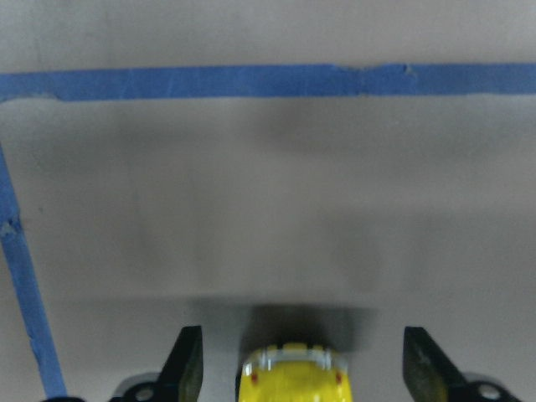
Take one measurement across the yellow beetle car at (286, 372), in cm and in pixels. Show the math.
Physical span ~ 4.5 cm
Edge pixels: (241, 372), (347, 372)
Span in the image = 347 - 241 = 106 px
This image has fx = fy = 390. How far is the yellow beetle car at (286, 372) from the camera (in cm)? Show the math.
Depth = focal length * physical span / span in the image = 390 * 4.5 / 106 = 16.6 cm
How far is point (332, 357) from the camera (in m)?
0.169
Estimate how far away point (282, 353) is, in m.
0.164
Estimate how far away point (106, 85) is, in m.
0.136
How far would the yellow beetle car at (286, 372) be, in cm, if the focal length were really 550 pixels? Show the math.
Depth = focal length * physical span / span in the image = 550 * 4.5 / 106 = 23.3 cm
